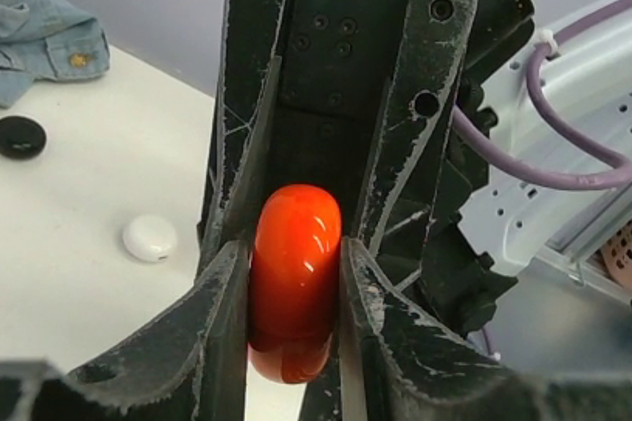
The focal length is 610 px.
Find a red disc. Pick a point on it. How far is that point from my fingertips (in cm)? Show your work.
Where the fingertips would meet: at (292, 252), depth ≈ 14.9 cm
Red disc: at (298, 237), depth ≈ 13.4 cm
Ahead = object depth - fingertip depth = 13.4 - 14.9 = -1.5 cm
Right of the fingertips ≈ 0.1 cm
Down from the fingertips ≈ -0.5 cm
Total distance = √(ahead² + right² + down²) = √((-1.5)² + 0.1² + (-0.5)²) = 1.6 cm
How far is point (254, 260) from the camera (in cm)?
13.6
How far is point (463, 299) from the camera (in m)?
0.505
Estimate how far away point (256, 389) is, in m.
0.497
